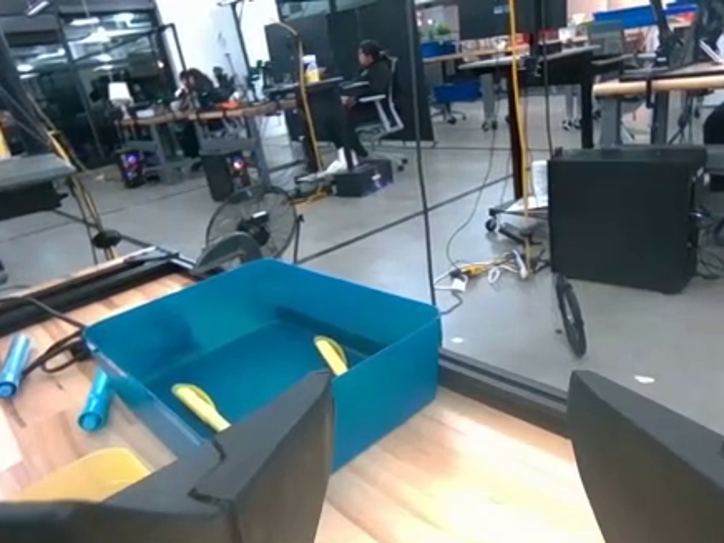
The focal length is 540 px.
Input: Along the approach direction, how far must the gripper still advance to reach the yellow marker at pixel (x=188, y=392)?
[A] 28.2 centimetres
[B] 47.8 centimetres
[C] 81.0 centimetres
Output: A
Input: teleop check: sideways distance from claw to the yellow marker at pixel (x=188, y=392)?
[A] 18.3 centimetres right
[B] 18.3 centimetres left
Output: B
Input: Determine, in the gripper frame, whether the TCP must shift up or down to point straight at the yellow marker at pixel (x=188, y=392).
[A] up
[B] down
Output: B
